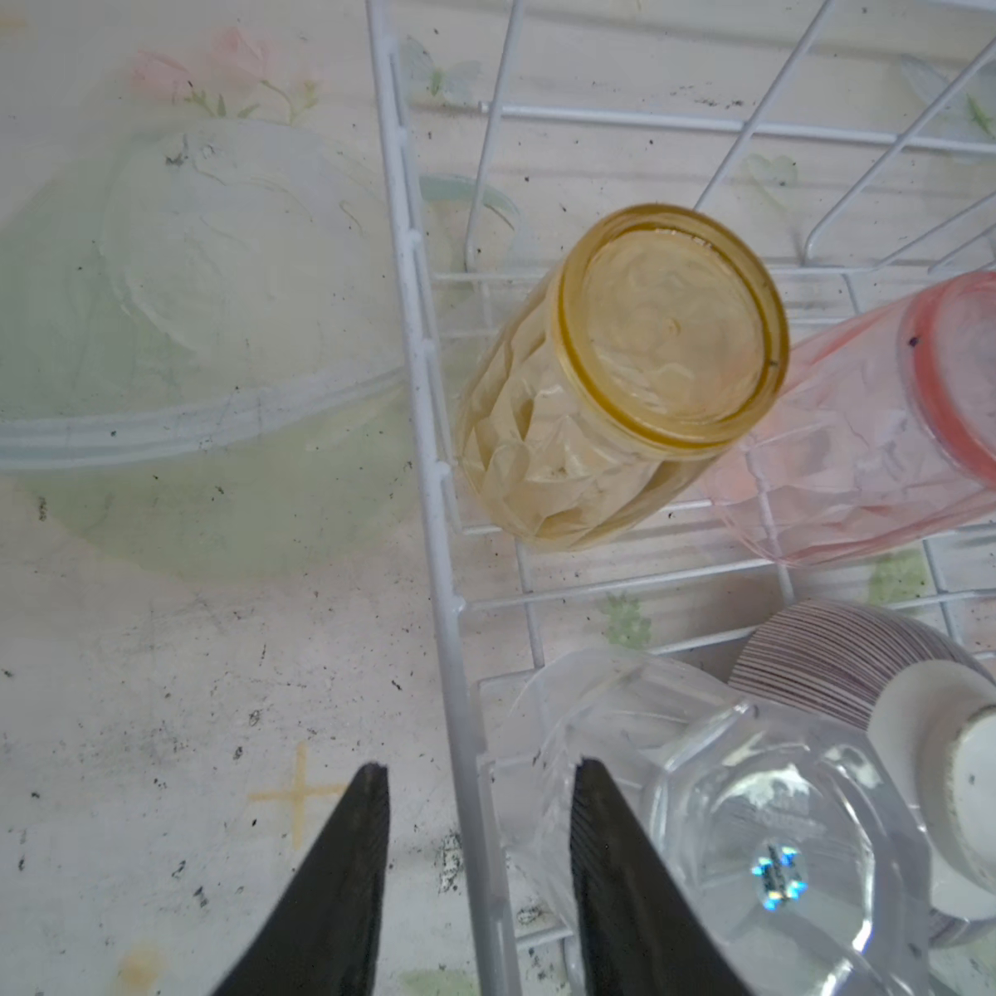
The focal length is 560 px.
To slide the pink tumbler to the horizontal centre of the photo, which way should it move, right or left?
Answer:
left
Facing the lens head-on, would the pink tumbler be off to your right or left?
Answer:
left
